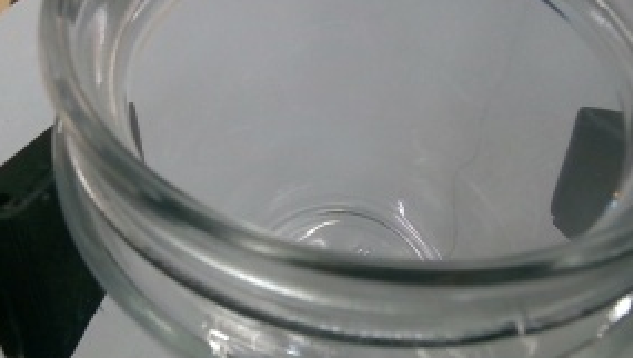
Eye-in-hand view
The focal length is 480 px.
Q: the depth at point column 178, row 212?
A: roughly 2.4 inches
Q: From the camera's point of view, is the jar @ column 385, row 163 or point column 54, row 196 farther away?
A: the jar @ column 385, row 163
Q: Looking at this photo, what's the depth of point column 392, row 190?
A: roughly 7.2 inches
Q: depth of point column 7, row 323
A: roughly 2.9 inches
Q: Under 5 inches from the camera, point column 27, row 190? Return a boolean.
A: true
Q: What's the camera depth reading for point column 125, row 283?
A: roughly 2.8 inches
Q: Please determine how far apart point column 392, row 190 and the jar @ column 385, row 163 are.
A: roughly 0.4 inches
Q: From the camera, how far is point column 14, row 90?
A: roughly 10.1 inches
